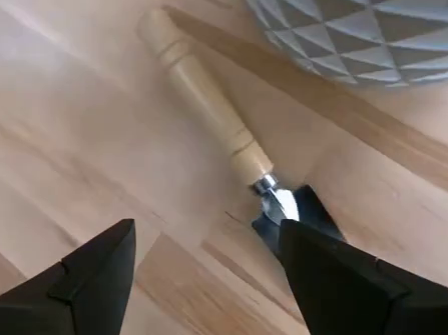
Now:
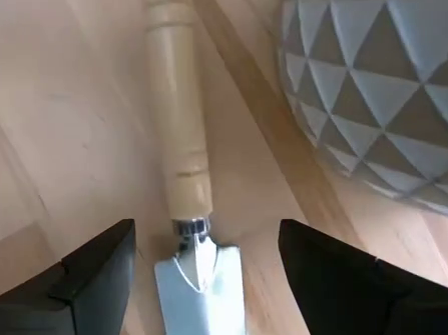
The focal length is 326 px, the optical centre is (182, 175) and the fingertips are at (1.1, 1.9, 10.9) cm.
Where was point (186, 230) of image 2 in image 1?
[260, 189]
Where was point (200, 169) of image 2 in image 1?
[248, 142]
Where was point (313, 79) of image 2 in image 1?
[307, 40]
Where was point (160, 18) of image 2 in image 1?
[170, 60]
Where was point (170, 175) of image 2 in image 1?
[230, 155]
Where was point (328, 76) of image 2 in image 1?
[314, 33]
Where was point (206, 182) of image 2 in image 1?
[257, 148]
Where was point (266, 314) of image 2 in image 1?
[361, 227]
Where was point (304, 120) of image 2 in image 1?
[324, 68]
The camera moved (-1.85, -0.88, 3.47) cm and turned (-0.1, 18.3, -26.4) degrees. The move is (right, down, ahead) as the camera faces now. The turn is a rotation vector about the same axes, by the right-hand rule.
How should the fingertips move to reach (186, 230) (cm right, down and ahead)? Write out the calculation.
Match in image 1: (260, 189)
Lens distortion: small
With the camera's turn undone = (260, 189) rotated by (0.1, -18.3, 26.4) degrees = (144, 197)
Parallax in x = 144 − 186 = -42 px
Pixels from centre = 144 − 182 = -38 px
Depth = (focal length × move right − pixels from centre × move ahead) ÷ parallax = (326 × (-1.85) − (-38) × 3.47) ÷ (-42) = (-603.1 − (-131.86)) ÷ (-42) = -471.24 ÷ (-42) = 11.2 cm
Right of the camera = (x − centre x) × depth ÷ focal length = (186 − 182) × 11.2 ÷ 326 = 0.1 cm
Down from the camera = (y − centre y) × depth ÷ focal length = (230 − 175) × 11.2 ÷ 326 = 1.9 cm
From the fingertips = (right, down, depth) − fingertips = (0.1, 1.9, 11.2) − (1.1, 1.9, 10.9) = (-1.0, 0.0, 0.3) cm
Is that point where the fingertips would close? yes
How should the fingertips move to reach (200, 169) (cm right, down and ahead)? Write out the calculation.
Match in image 1: (248, 142)
Lens distortion: small
With the camera's turn undone = (248, 142) rotated by (0.1, -18.3, 26.4) degrees = (154, 151)
Parallax in x = 154 − 200 = -46 px
Pixels from centre = 154 − 182 = -28 px
Depth = (focal length × move right − pixels from centre × move ahead) ÷ parallax = (326 × (-1.85) − (-28) × 3.47) ÷ (-46) = (-603.1 − (-97.16)) ÷ (-46) = -505.94 ÷ (-46) = 11.0 cm
Right of the camera = (x − centre x) × depth ÷ focal length = (200 − 182) × 11.0 ÷ 326 = 0.6 cm
Down from the camera = (y − centre y) × depth ÷ focal length = (169 − 175) × 11.0 ÷ 326 = -0.2 cm
From the fingertips = (right, down, depth) − fingertips = (0.6, -0.2, 11.0) − (1.1, 1.9, 10.9) = (-0.5, -2.1, 0.1) cm
Is that point where the fingertips would close? no
